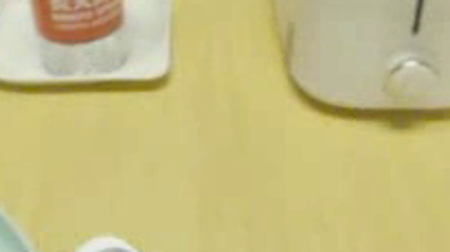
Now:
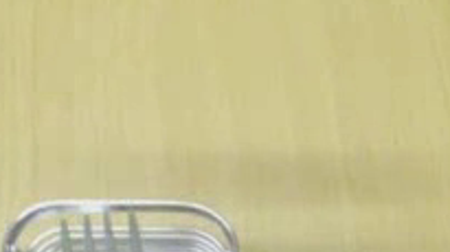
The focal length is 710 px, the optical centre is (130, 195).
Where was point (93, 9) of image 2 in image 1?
[311, 240]
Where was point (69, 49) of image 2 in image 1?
out of view
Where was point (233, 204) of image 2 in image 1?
out of view
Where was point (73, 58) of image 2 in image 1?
out of view
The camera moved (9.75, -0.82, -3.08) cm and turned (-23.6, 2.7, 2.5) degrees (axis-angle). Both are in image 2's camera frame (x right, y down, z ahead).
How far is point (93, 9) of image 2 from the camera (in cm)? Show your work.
Same point in image 1: (311, 240)
Lens distortion: too large to triangulate
Depth ≈ 38.3 cm
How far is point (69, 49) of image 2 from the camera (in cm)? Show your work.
Same point in image 1: out of view, so can't triangulate
Depth ≈ 37.4 cm
